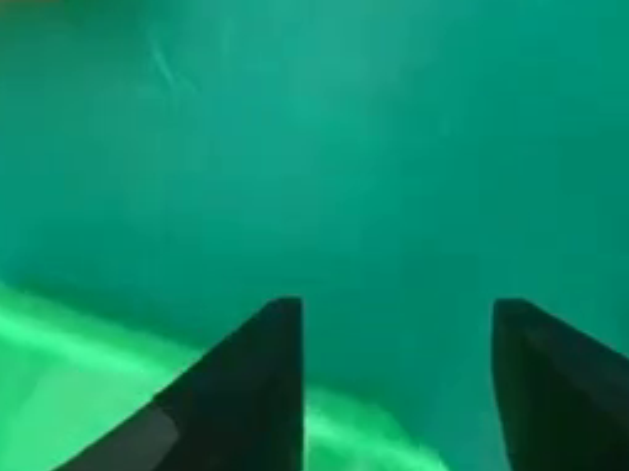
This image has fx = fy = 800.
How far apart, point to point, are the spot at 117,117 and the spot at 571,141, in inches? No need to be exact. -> 5 inches.
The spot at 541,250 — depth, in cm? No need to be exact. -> 22 centimeters.
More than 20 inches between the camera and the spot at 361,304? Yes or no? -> No.
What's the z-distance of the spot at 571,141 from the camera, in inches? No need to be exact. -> 8 inches.
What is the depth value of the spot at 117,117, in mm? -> 230 millimeters.
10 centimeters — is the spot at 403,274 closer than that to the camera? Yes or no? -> No.
